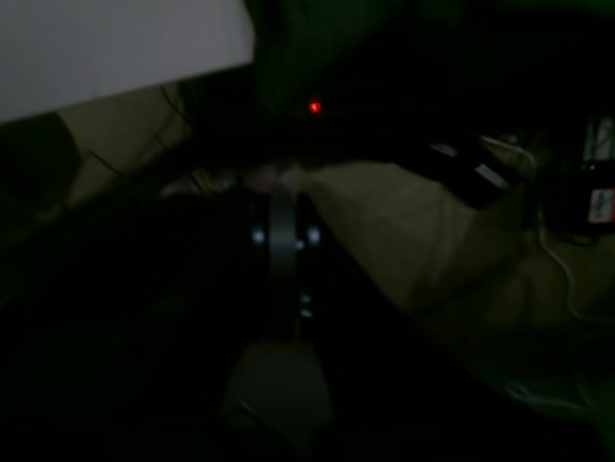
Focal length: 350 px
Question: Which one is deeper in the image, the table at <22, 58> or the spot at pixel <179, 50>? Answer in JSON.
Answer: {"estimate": "table at <22, 58>"}

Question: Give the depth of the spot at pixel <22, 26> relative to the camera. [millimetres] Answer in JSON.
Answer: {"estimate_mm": 134}

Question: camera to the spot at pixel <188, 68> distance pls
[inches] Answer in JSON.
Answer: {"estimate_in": 4.9}

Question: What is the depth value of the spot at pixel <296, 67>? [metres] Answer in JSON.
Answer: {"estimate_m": 0.112}

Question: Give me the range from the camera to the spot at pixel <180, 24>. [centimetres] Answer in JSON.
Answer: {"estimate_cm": 11.6}

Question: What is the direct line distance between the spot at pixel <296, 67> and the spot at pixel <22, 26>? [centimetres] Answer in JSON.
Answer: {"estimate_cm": 12.0}

